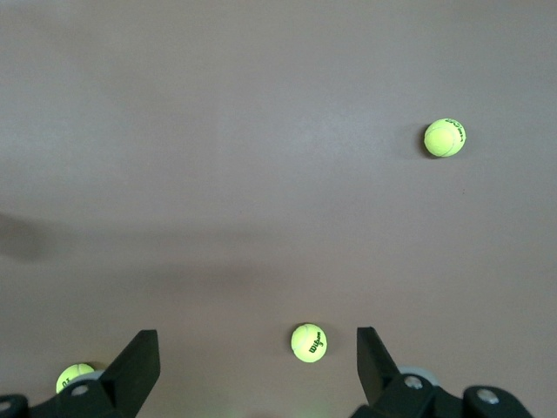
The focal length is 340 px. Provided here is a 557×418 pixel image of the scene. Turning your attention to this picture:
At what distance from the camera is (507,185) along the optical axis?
0.633 m

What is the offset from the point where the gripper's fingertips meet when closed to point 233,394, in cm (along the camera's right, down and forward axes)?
(-8.6, 32.2, 52.8)

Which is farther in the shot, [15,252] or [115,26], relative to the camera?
[15,252]

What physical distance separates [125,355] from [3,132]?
2.339ft

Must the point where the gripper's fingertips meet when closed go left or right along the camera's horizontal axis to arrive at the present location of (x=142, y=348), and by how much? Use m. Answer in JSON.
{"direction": "left", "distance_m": 0.046}

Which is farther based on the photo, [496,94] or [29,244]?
[29,244]

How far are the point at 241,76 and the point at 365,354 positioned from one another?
0.575 metres

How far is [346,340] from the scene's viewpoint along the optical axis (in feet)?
2.212

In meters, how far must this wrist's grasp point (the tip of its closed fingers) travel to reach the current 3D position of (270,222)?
0.485

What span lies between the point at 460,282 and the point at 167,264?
57.7cm

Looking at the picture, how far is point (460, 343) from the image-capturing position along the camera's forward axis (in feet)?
2.204

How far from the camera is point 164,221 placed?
0.649 m

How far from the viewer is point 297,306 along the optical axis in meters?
0.667

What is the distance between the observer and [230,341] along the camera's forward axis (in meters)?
0.678

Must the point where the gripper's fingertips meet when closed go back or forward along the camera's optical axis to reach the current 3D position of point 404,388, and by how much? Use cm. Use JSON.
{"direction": "back", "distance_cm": 6.2}

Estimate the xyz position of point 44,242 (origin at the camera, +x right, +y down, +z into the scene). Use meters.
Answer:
(-0.464, 0.063, 0.657)

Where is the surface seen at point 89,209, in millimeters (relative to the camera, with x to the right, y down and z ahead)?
(-371, -2, 648)

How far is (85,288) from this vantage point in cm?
66.7

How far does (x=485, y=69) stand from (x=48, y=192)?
85.2 centimetres

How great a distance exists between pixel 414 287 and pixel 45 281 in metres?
0.733

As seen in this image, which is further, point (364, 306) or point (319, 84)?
point (364, 306)

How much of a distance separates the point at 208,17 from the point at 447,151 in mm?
489

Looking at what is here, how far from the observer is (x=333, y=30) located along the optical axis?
0.604m

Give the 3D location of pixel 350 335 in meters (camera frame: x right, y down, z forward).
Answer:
(0.139, 0.251, 0.673)

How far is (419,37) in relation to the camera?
0.604 meters
